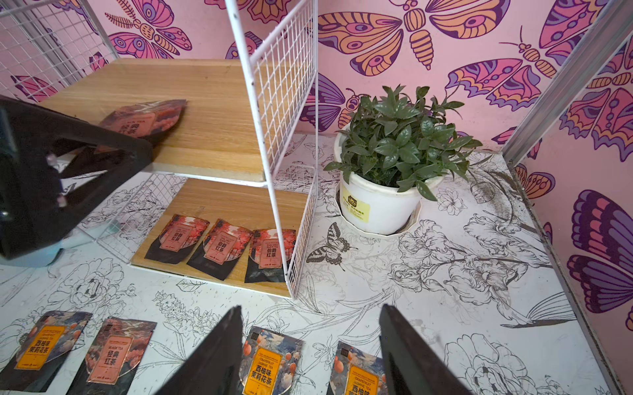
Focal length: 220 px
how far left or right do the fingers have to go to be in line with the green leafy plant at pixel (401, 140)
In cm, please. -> right 10.3 cm
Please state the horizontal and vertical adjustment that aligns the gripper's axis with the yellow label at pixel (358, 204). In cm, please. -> right 7.4 cm; down 8.6 cm
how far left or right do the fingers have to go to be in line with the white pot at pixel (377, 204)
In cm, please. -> right 9.7 cm
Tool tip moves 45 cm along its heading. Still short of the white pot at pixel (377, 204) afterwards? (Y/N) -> N
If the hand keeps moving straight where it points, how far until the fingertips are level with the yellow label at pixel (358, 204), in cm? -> 24.9 cm
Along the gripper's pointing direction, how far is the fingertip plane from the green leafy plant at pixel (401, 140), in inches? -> 7.7 in
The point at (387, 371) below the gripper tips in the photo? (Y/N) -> Y
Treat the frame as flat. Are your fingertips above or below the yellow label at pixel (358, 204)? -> below
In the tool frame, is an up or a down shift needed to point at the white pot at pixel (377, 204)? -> down
